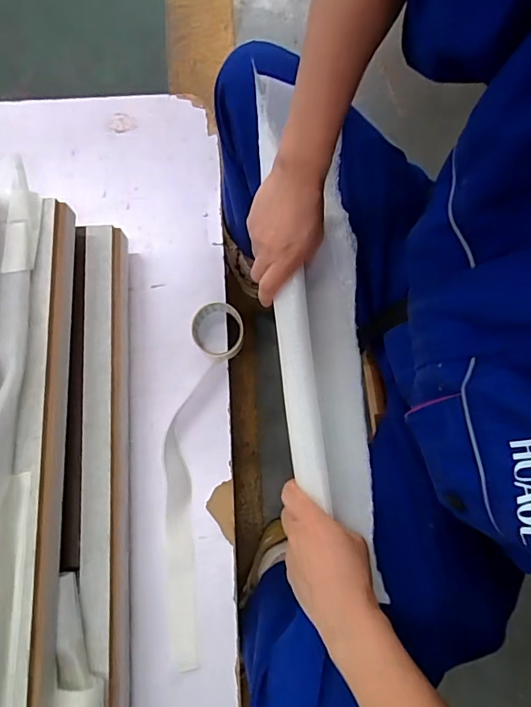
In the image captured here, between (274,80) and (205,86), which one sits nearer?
(274,80)

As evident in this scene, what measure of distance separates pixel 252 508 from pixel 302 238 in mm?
589

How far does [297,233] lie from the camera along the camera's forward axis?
45.6 centimetres

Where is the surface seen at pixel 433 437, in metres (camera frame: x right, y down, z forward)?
(0.116, 0.058, 0.318)

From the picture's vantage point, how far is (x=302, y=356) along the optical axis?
49.3 cm

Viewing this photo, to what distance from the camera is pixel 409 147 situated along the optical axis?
1178mm

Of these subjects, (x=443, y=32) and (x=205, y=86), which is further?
(x=205, y=86)

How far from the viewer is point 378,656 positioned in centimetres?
34.7

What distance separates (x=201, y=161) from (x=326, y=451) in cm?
57.2

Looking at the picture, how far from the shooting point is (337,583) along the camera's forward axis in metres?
0.389

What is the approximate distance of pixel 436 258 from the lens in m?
0.327

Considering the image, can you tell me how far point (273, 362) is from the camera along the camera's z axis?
933 millimetres

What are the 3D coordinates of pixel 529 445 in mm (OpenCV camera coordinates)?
(148, 52, 258)

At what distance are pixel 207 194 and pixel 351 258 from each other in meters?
0.399

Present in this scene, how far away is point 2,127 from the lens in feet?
2.588

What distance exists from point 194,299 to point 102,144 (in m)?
0.329

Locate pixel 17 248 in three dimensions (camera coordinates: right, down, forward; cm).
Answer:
(-31.3, -13.2, 58.2)

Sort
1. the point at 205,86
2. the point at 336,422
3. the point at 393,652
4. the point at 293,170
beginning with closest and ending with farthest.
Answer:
1. the point at 393,652
2. the point at 293,170
3. the point at 336,422
4. the point at 205,86

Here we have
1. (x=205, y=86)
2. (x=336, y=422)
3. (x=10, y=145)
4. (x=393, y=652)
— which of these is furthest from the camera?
(x=205, y=86)

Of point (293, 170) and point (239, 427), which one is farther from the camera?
point (239, 427)

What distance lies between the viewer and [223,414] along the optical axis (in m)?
0.732

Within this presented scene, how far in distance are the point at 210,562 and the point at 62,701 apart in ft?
0.787

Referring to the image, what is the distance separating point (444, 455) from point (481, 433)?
36 mm
